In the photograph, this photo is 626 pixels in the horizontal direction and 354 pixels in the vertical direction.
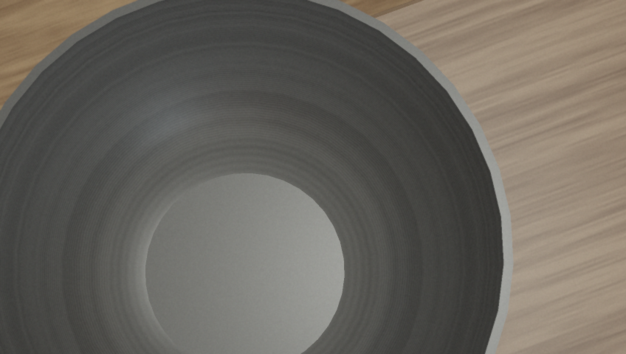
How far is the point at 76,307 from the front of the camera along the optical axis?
520 mm

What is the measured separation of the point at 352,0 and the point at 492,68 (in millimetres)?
915

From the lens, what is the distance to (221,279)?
0.533 m

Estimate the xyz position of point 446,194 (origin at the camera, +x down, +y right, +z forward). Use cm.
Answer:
(0.6, 4.5, 50.7)

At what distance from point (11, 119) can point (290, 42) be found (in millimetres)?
98

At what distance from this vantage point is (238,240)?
1.756ft

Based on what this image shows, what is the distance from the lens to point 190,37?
0.510 m

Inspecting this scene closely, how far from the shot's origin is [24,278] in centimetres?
50.5

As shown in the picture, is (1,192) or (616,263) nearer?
(1,192)

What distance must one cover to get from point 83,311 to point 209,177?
0.066 meters

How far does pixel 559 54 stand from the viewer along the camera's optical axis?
55.0 centimetres

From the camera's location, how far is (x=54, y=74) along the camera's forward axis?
49.0cm

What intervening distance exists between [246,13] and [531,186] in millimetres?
123

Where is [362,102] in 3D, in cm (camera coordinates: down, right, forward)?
(-2.6, 1.7, 51.9)

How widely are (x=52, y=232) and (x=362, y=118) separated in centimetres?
11.4

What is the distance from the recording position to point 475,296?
490mm

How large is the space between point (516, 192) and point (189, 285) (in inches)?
4.81

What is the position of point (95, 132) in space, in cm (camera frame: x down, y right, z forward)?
(-1.5, -7.5, 52.0)

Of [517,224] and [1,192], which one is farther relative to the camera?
[517,224]

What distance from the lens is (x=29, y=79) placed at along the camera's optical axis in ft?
1.582
